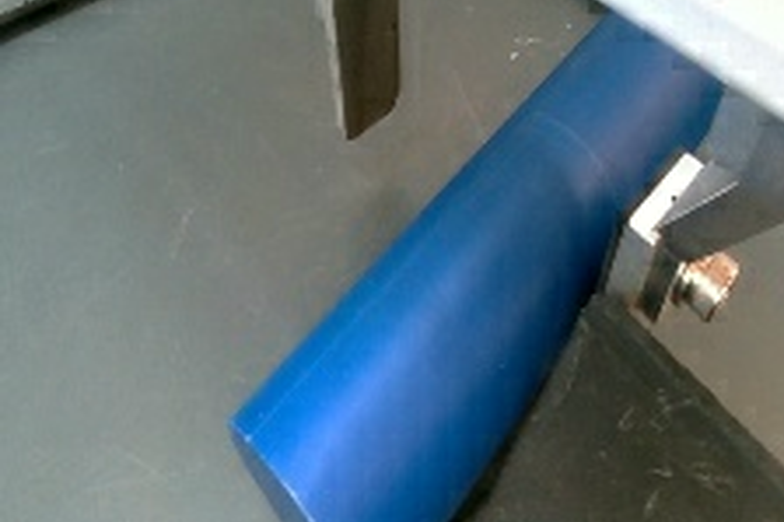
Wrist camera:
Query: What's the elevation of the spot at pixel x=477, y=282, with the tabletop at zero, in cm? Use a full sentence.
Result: The spot at pixel x=477, y=282 is 3.7cm above the tabletop.
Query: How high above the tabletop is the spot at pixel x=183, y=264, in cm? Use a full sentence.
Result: Measured up from the tabletop, the spot at pixel x=183, y=264 is at 0.0cm.
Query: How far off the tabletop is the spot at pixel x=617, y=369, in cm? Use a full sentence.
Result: Relative to the tabletop, the height of the spot at pixel x=617, y=369 is 3.3cm.
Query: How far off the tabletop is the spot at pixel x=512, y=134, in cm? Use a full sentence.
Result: Relative to the tabletop, the height of the spot at pixel x=512, y=134 is 3.8cm.
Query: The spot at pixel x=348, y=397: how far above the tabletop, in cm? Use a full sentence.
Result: Measured up from the tabletop, the spot at pixel x=348, y=397 is at 3.9cm.
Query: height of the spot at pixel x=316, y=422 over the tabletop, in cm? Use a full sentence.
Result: Relative to the tabletop, the height of the spot at pixel x=316, y=422 is 3.9cm.
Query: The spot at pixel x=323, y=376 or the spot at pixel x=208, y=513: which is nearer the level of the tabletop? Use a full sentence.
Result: Of the spot at pixel x=323, y=376 and the spot at pixel x=208, y=513, the spot at pixel x=208, y=513 is lower.
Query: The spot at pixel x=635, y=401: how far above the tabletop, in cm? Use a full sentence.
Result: Relative to the tabletop, the height of the spot at pixel x=635, y=401 is 3.2cm.
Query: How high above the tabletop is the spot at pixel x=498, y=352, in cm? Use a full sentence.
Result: The spot at pixel x=498, y=352 is 3.2cm above the tabletop.
